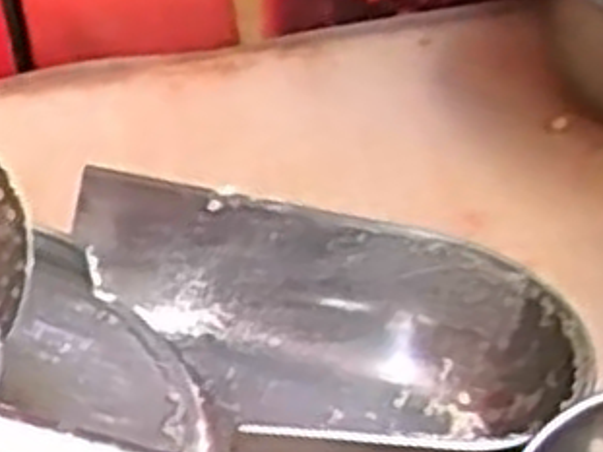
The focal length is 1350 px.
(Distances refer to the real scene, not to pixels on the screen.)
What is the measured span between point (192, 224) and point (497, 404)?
0.527 ft

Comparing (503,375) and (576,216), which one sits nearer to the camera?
(503,375)

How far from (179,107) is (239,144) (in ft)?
0.148

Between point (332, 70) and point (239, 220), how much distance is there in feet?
0.662

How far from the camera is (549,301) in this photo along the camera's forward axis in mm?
592

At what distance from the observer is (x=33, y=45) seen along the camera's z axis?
847mm

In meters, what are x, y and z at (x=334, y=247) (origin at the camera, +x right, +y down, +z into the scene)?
(0.015, 0.010, 0.613)

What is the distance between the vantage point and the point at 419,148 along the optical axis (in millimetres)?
749

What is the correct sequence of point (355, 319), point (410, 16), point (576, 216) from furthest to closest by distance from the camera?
1. point (410, 16)
2. point (576, 216)
3. point (355, 319)

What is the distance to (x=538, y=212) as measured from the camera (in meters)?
0.711

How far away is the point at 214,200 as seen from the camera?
0.613m

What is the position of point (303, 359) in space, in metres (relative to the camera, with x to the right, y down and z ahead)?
(0.001, 0.060, 0.606)

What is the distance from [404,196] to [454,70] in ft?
0.347

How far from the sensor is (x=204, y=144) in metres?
0.778

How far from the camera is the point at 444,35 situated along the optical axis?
2.704 ft

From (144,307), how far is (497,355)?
16.2 cm

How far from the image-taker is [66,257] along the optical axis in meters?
0.593

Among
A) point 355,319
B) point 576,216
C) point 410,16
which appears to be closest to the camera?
point 355,319

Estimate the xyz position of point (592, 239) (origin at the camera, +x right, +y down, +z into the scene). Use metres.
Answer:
(0.149, 0.007, 0.697)

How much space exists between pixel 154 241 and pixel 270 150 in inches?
6.13

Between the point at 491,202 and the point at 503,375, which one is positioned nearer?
the point at 503,375

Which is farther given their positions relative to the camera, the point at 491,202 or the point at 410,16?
the point at 410,16

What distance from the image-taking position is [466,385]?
610 millimetres
